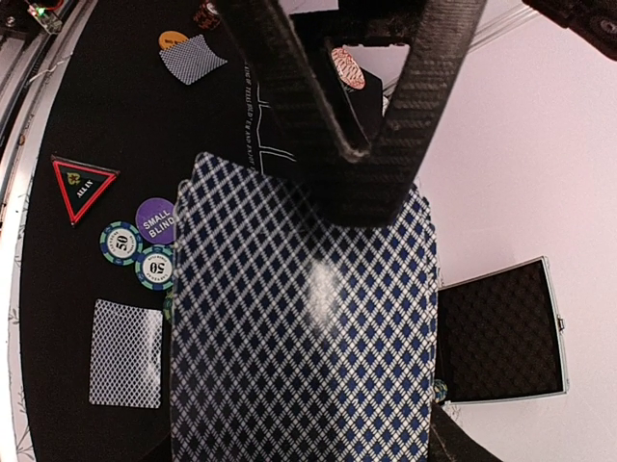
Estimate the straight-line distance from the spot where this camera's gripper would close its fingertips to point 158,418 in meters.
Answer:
0.208

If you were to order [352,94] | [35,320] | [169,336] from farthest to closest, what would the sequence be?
[352,94] > [169,336] > [35,320]

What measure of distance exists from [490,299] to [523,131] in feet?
1.176

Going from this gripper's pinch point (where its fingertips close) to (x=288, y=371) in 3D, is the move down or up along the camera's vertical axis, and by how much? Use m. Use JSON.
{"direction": "up", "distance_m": 0.022}

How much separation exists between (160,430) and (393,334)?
250 mm

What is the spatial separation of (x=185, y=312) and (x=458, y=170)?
70.6 cm

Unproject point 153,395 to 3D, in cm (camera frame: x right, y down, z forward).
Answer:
(-12.9, 13.6, 22.5)

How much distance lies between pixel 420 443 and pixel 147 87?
1.275 ft

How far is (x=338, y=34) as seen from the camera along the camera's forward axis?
4.46 inches

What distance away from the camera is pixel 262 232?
71mm

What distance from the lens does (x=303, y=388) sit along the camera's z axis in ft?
0.211

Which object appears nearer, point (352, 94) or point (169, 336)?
point (169, 336)

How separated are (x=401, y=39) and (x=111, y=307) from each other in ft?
0.882

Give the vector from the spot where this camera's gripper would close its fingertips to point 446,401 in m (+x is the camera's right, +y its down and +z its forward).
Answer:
(0.230, 0.239, 0.377)

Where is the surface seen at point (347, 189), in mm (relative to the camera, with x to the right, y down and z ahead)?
(7, -8, 64)

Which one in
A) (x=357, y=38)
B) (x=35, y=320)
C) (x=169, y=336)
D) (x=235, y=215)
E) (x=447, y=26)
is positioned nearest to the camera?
(x=447, y=26)

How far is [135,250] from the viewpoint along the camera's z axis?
26.0cm

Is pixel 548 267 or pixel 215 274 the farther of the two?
pixel 548 267

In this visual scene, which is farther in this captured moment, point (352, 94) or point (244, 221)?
point (352, 94)

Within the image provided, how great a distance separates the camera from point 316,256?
74mm

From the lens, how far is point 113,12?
0.301 m

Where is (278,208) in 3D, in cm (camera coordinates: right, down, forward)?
(-0.7, -0.5, 7.4)

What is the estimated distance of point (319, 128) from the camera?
0.060 metres

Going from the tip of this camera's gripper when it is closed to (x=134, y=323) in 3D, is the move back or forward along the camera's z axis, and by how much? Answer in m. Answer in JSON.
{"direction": "forward", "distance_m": 0.147}

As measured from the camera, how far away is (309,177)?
65 mm

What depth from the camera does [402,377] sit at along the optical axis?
0.068 meters

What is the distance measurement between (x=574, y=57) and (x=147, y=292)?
0.826 m
